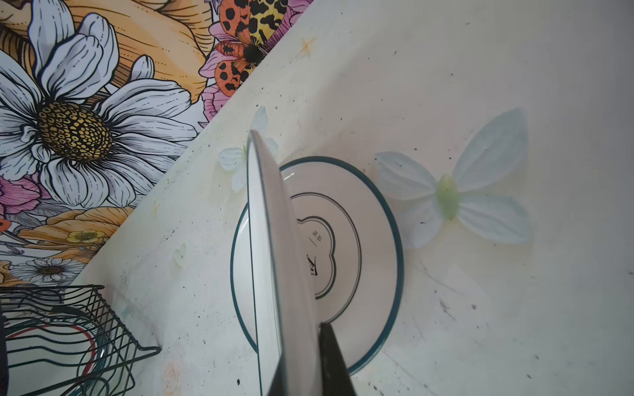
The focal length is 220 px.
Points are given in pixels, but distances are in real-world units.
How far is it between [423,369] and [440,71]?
0.217 meters

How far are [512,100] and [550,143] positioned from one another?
0.037 m

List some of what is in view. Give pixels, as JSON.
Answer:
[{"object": "white plate", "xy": [271, 256]}]

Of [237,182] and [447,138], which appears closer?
[447,138]

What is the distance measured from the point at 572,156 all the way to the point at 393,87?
13.2cm

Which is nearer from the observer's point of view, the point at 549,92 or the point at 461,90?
the point at 549,92

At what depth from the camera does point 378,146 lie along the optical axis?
7.99 inches

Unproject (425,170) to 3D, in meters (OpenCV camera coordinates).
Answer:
(0.092, -0.029, 0.178)

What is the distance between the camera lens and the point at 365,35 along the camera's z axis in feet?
0.764

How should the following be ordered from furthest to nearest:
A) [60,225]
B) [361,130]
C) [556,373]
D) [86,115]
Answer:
1. [60,225]
2. [86,115]
3. [361,130]
4. [556,373]

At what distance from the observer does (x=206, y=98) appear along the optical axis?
0.356 meters

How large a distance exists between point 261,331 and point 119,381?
0.397 meters

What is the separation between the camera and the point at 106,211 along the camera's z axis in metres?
0.463

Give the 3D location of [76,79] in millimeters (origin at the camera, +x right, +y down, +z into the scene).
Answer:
(-291, -152, 276)

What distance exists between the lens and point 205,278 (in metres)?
0.304

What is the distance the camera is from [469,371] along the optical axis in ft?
0.468

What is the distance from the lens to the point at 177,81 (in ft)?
1.050

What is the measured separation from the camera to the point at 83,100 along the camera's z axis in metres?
0.296
